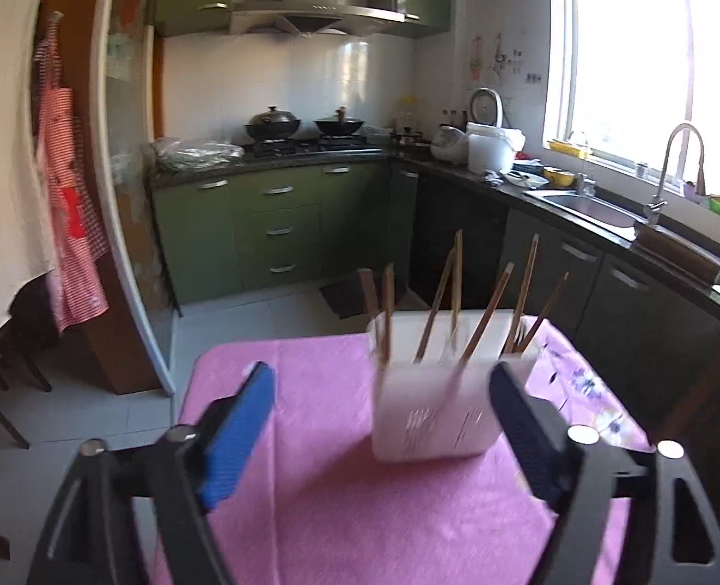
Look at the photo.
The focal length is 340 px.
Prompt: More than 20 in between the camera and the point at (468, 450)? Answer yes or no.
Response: no

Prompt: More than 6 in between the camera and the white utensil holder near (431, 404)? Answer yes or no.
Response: yes

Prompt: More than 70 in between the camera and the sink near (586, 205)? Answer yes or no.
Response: no

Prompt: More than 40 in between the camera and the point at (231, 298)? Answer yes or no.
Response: yes

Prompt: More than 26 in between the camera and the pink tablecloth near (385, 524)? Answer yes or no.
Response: no

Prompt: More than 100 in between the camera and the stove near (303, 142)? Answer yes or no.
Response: no

